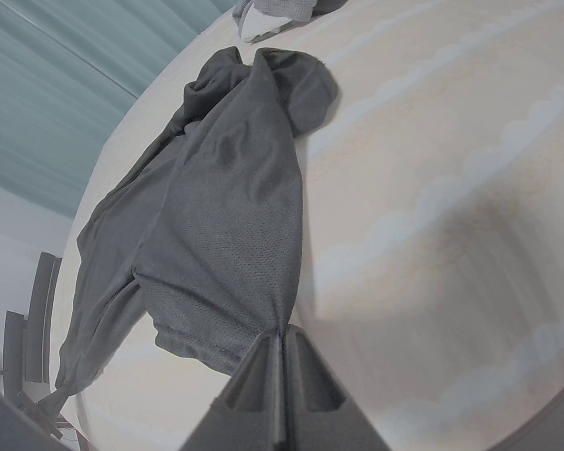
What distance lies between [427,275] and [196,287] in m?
0.127

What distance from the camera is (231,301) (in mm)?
114

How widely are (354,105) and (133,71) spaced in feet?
5.335

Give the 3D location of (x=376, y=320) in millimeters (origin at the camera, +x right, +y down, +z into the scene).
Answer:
(39, 40, 80)

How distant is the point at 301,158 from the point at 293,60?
0.090m

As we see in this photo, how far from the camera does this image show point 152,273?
0.503ft

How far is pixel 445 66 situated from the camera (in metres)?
0.096

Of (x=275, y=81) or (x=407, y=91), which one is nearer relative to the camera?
(x=407, y=91)

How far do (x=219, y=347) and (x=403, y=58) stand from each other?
0.752ft

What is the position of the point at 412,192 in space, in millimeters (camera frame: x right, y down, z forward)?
(61, -15, 90)

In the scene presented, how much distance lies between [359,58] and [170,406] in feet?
1.003

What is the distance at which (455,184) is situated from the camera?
8.0 cm

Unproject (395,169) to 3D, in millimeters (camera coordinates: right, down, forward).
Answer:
(57, -28, 97)

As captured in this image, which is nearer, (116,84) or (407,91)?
(407,91)

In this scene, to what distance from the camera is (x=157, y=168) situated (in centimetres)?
23.7

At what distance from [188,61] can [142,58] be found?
0.936 m

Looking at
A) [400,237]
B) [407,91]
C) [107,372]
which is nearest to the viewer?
[400,237]

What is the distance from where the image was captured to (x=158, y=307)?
0.142 meters

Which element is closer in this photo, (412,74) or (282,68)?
(412,74)

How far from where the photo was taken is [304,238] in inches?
4.36

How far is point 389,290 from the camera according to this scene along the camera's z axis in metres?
0.082

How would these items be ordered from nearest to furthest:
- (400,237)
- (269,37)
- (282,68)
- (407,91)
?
(400,237) < (407,91) < (282,68) < (269,37)

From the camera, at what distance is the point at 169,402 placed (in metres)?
0.119
